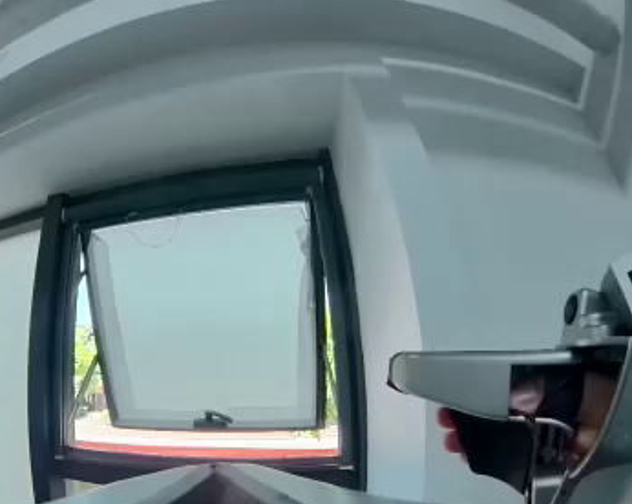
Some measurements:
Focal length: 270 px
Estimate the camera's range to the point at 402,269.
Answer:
Approx. 19.4in.
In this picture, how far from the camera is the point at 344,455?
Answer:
Approx. 23.0in.
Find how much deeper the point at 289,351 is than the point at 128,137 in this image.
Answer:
Approx. 10.7in.
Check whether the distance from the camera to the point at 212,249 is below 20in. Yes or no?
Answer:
No.
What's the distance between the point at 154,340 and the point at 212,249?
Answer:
Approx. 15.3in.
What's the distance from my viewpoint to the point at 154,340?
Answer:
Approx. 31.6in.
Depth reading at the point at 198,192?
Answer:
Approx. 30.0in.
